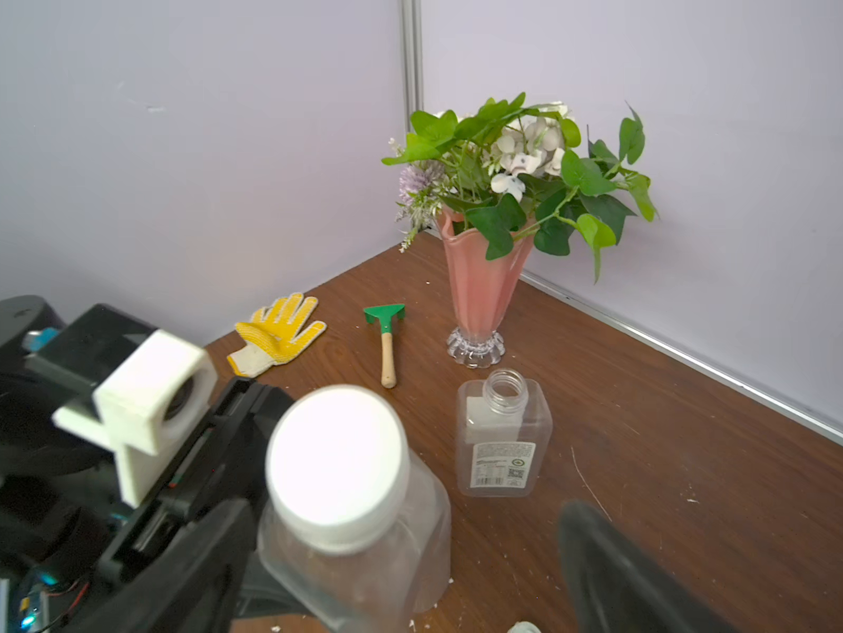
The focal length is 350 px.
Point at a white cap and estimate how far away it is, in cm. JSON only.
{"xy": [337, 458], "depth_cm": 9.3}
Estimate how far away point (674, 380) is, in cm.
51.9
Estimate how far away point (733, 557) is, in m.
0.359
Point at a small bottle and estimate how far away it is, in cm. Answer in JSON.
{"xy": [506, 425], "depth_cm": 33.6}
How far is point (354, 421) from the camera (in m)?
0.099
